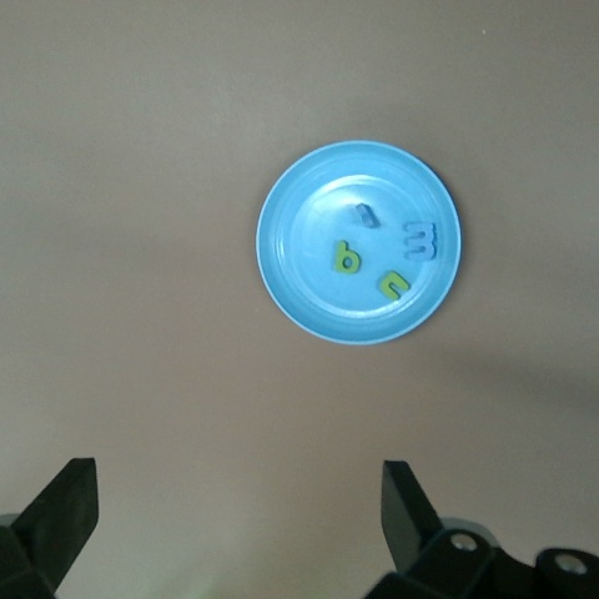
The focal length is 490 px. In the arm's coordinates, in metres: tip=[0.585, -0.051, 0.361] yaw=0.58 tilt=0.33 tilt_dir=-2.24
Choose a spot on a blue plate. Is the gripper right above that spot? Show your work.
Blue plate: at (358, 227)
Spot straight below the gripper: (366, 301)
Error right in the image ≈ -0.008 m
Error up in the image ≈ 0.075 m
Image right, in the arm's axes = (cos(yaw), sin(yaw)) = (cos(0.58), sin(0.58)) = (0.836, 0.548)
Image up, in the arm's axes = (-sin(yaw), cos(yaw)) = (-0.548, 0.836)
Move = error right × image right + error up × image up = -0.008 × (0.836, 0.548) + 0.075 × (-0.548, 0.836) = (-0.048, 0.058) m
New position = tip + move = (0.585, -0.051) + (-0.048, 0.058) = (0.537, 0.007) m
Length of the move = √((-0.048)² + 0.058²) = 0.075 m
Lined up (within 0.02 m)? 0.075 ≥ 0.02, so no
